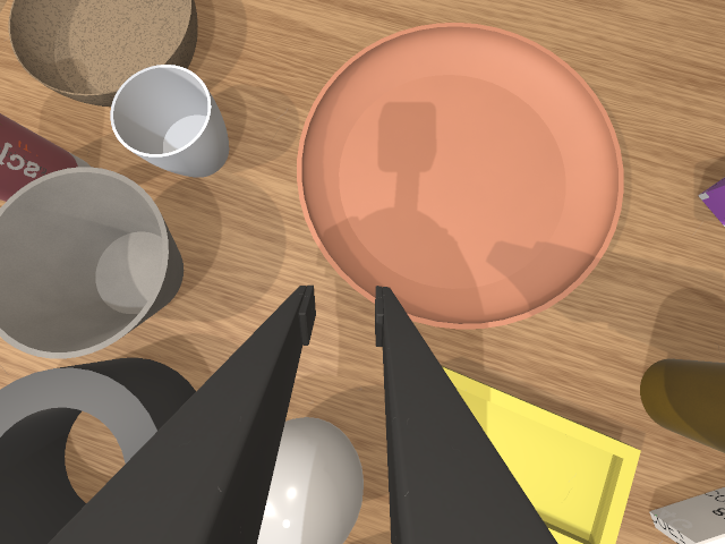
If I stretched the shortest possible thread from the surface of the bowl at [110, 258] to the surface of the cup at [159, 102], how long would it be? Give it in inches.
0.7 inches
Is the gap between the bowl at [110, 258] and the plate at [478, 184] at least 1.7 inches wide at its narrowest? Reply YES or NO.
YES
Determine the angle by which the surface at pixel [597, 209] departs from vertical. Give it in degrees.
53°
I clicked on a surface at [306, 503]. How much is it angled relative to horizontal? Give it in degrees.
21°
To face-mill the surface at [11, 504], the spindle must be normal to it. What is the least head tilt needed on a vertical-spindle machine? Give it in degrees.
90°
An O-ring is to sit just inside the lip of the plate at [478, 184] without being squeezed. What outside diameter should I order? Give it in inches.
8.1 inches
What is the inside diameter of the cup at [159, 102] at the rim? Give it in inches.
2.3 inches
